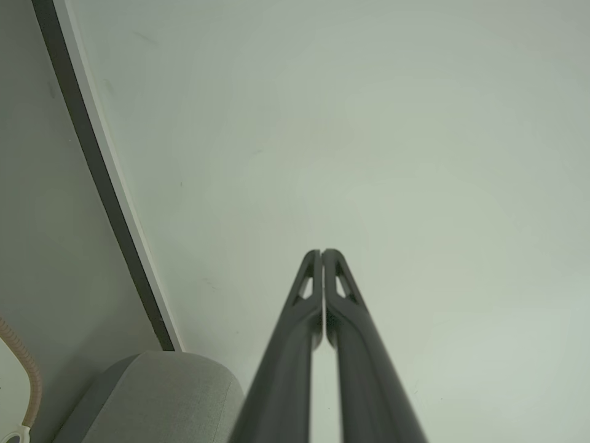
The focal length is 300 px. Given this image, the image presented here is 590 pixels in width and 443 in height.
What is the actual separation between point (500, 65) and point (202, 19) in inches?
21.17

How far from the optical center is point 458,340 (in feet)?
2.80

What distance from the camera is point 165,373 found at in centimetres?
65.2

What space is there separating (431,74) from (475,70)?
0.08m

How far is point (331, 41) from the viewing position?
1.754ft

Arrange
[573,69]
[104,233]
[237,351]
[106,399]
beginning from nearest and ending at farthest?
[573,69] < [106,399] < [104,233] < [237,351]

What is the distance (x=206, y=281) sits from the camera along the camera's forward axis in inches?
32.28

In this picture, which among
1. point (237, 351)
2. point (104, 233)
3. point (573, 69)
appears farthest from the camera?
point (237, 351)

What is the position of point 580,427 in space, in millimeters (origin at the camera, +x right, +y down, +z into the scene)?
(1135, 822, 1026)

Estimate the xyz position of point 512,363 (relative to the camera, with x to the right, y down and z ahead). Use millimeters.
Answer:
(699, 455, 882)

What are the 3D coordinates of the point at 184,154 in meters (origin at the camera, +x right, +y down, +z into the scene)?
(-0.234, -0.142, 0.656)

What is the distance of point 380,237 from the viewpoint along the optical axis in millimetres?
713

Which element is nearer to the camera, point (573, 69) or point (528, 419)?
point (573, 69)

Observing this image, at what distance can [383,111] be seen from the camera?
58.2cm

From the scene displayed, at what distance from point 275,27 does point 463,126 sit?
399 millimetres

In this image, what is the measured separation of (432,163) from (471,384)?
81.5cm

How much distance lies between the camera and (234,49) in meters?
0.56

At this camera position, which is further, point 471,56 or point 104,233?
point 104,233

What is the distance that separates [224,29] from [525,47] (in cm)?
53.5

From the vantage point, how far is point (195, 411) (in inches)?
22.74

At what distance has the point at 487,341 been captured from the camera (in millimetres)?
846

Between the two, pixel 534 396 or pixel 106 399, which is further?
pixel 534 396

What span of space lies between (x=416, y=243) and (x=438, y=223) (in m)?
0.07
